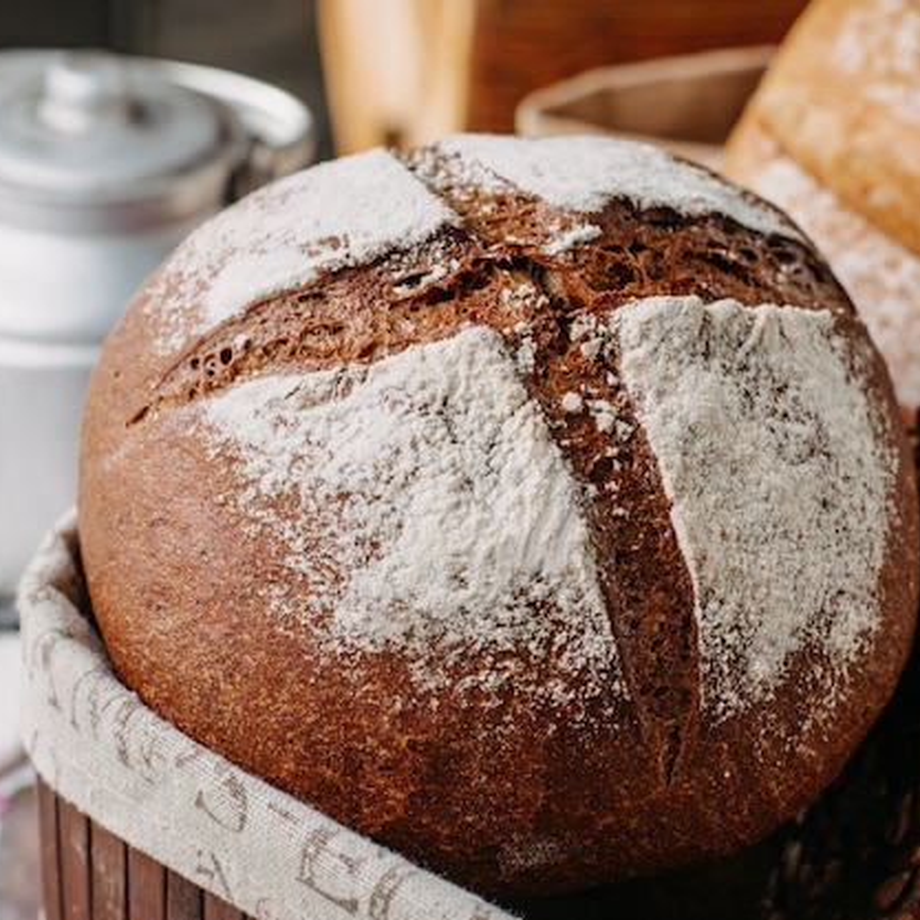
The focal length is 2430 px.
Question: how wide would u say the round bread loaf @ (504, 506) is
I need it in mm. A rough figure will do.
Answer: That'd be about 192mm.

Question: Please compare the milk can handle @ (257, 120) and the round bread loaf @ (504, 506) and say which is nearer to the camera.
Answer: I'd say the round bread loaf.

